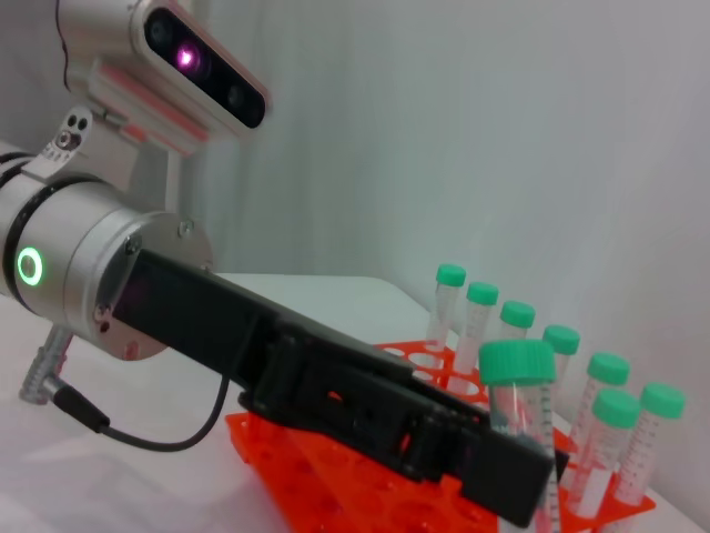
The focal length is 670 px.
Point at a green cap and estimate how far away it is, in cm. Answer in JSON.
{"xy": [615, 408], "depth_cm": 33.0}
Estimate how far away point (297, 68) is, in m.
0.982
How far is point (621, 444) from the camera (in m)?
0.337
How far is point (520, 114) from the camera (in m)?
0.614
